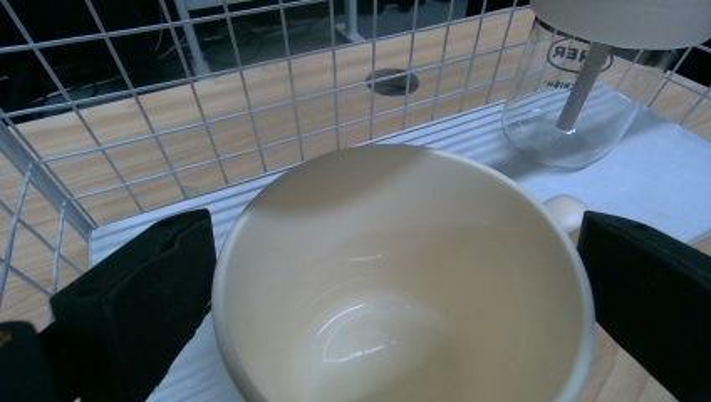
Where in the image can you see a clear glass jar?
[579, 108]

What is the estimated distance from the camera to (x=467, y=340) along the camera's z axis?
0.353 ft

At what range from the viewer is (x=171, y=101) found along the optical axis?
312 millimetres

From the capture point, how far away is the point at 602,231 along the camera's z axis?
78mm

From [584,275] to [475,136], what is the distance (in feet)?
0.65

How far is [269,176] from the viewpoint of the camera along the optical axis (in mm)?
231

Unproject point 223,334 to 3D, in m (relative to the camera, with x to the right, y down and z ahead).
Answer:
(-0.027, 0.028, 0.075)

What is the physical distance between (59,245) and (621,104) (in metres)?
0.29

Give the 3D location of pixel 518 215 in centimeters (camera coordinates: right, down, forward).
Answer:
(4.5, 0.4, 10.1)

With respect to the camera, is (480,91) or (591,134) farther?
(480,91)

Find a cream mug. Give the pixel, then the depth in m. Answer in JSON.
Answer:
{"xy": [394, 277], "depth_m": 0.116}

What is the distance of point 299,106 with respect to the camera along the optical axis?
304 millimetres

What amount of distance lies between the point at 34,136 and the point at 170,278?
12.24 inches

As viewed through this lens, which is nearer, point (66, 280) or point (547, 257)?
point (547, 257)

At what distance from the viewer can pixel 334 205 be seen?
0.373 feet

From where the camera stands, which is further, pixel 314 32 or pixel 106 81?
pixel 314 32

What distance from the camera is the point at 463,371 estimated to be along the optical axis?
0.10 meters

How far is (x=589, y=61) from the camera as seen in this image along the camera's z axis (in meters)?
0.17

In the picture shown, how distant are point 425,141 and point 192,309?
20.5 cm
